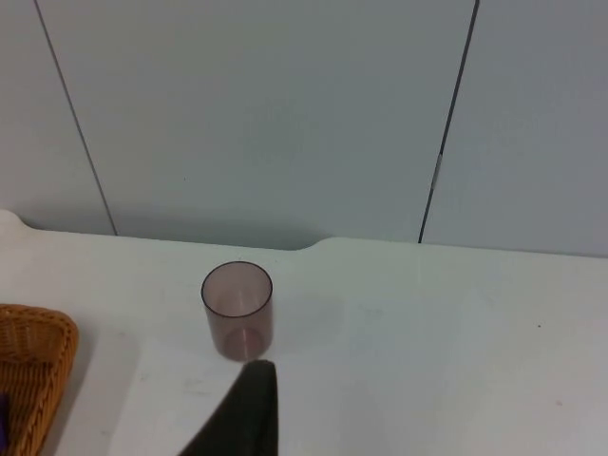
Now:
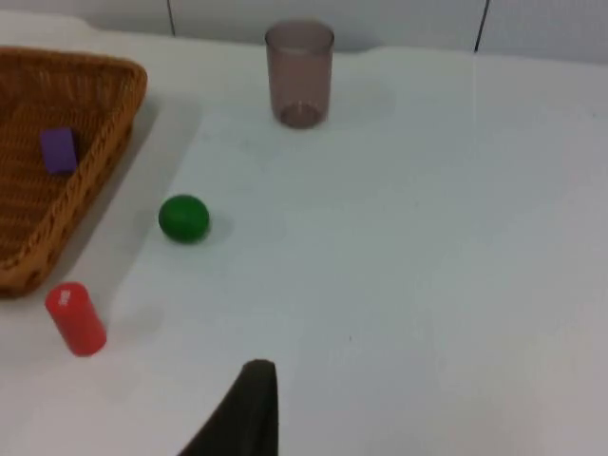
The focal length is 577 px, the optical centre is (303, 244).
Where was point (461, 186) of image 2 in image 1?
[409, 434]
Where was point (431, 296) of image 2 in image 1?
out of view
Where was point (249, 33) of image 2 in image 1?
[191, 225]
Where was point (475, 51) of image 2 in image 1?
[419, 243]
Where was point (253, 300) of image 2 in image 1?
out of view
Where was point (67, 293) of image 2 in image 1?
out of view
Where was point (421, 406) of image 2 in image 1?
out of view
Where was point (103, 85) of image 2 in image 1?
[33, 337]
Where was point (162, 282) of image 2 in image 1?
out of view
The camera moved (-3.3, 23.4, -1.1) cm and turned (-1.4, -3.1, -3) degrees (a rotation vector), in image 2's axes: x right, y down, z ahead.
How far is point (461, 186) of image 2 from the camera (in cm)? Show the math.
In image 1: (409, 434)
Lens distortion: small
With the camera's turn undone = (409, 434) rotated by (1.4, 3.1, 3) degrees = (431, 427)
Shift in y = 427 - 186 = 241 px
Pixels from centre = 427 - 244 = 183 px
Depth = (focal length × move down - pixels from centre × move ahead) / shift = (577 × 23.4 - 183 × (-1.1)) / 241 = (13501.8 - (-201.3)) / 241 = 13703.1 / 241 = 56.9 cm
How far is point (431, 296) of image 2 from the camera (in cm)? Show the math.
In image 1: out of view, so can't triangulate
Depth by eye ≈ 48.3 cm
